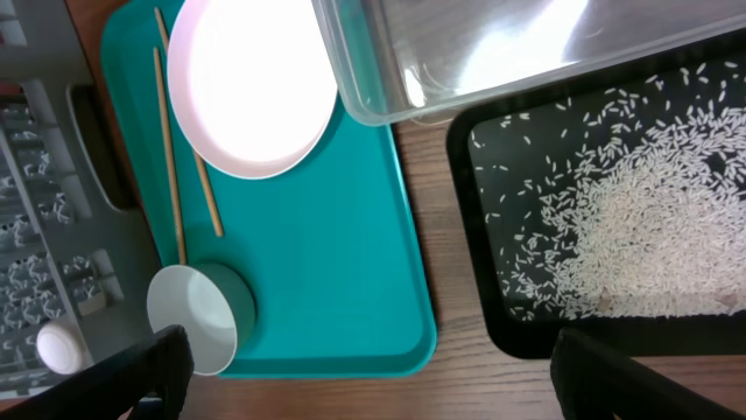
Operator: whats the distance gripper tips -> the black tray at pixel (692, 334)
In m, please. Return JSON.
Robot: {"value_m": 0.279}
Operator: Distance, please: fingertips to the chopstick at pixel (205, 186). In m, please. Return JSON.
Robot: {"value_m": 0.355}
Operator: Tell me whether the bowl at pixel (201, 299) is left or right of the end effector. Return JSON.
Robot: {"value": "left"}
